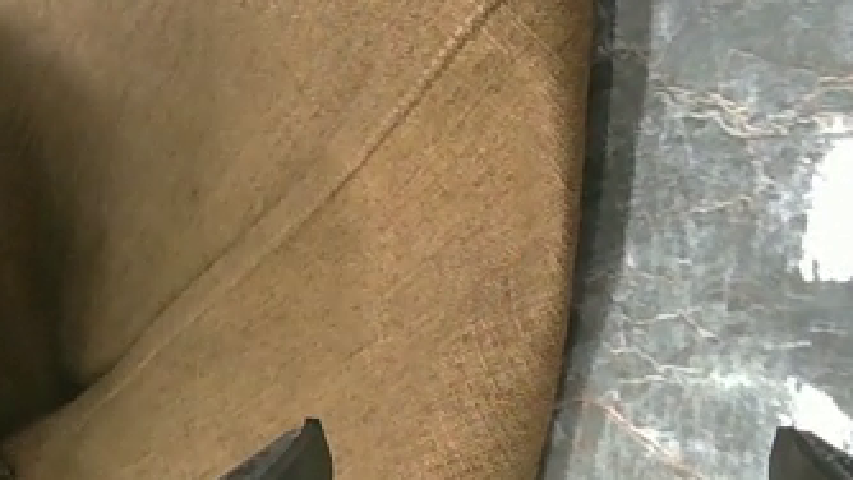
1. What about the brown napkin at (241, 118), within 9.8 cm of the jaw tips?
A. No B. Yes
A
